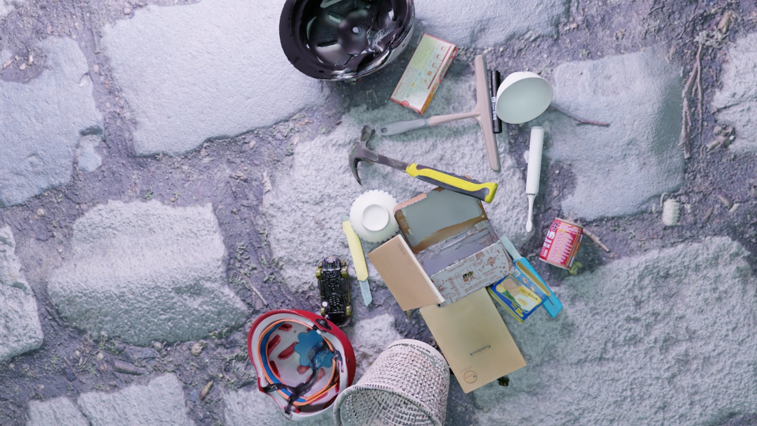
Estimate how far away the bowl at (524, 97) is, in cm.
110.8
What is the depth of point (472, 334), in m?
1.141
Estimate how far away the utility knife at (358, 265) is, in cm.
119.5
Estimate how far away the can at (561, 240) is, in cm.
111.5
